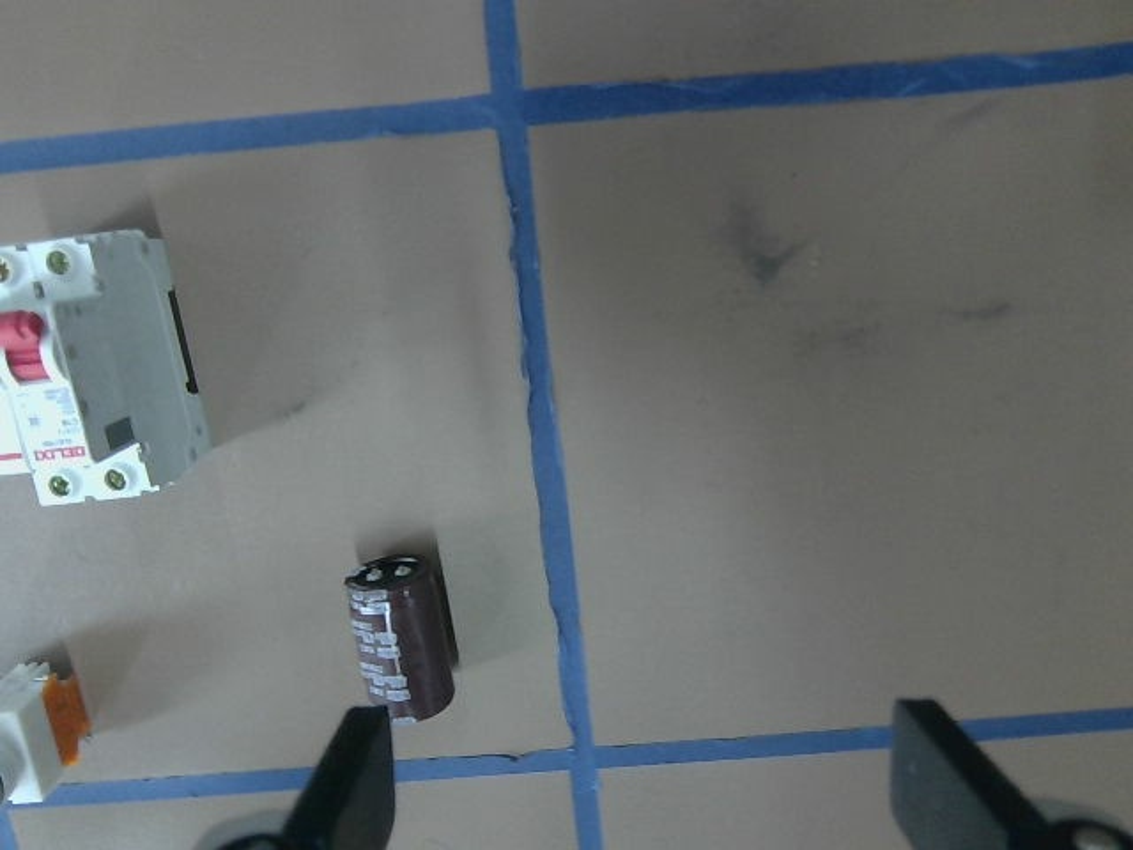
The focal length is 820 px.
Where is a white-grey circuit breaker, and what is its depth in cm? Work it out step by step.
Pixel: (98, 372)
Edge pixels: (80, 236), (110, 500)
Apparent size = √((110 − 80)² + (500 − 236)²) = 266 px
Physical size ≈ 7.7 cm
Depth = focal length × physical size / apparent size = 820 × 7.7 / 266 = 23.7 cm
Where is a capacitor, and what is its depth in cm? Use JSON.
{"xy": [402, 634], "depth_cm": 27.4}
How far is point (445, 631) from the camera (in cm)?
30.3
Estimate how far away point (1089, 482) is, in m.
0.28
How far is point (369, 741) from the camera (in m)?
0.13
